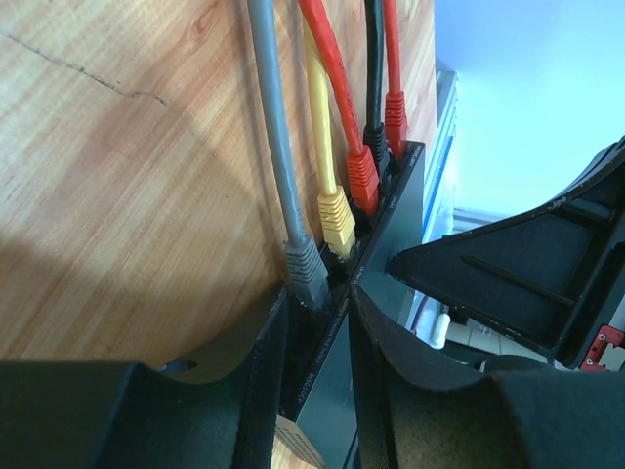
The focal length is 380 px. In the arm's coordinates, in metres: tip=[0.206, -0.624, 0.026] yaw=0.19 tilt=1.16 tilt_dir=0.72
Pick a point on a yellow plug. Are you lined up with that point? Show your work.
Yellow plug: pixel (337, 219)
Spot straight below the gripper: (316, 289)
Error right in the picture: about 0.013 m
Error up in the picture: about 0.026 m
Picture right, in the arm's axes = (cos(yaw), sin(yaw)) = (cos(0.19), sin(0.19)) = (0.982, 0.189)
Picture up, in the arm's axes = (-sin(yaw), cos(yaw)) = (-0.189, 0.982)
Move = error right * picture right + error up * picture up = 0.013 * (0.982, 0.189) + 0.026 * (-0.189, 0.982) = (0.008, 0.028) m
Goal = tip + move = (0.206, -0.624) + (0.008, 0.028) = (0.214, -0.596) m
Length of the move = sqrt(0.008^2 + 0.028^2) = 0.029 m
Lined up (within 0.02 m)? 0.029 >= 0.02, so no
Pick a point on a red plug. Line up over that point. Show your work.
Red plug: pixel (361, 168)
Spot straight below the gripper: (316, 289)
Error right in the picture: about 0.036 m
Error up in the picture: about 0.042 m
Picture right, in the arm's axes = (cos(yaw), sin(yaw)) = (cos(0.19), sin(0.19)) = (0.982, 0.189)
Picture up, in the arm's axes = (-sin(yaw), cos(yaw)) = (-0.189, 0.982)
Move = error right * picture right + error up * picture up = 0.036 * (0.982, 0.189) + 0.042 * (-0.189, 0.982) = (0.027, 0.048) m
Goal = tip + move = (0.206, -0.624) + (0.027, 0.048) = (0.233, -0.576) m
Length of the move = sqrt(0.027^2 + 0.048^2) = 0.055 m
Lined up to begin with (within 0.02 m)? 0.055 >= 0.02, so no
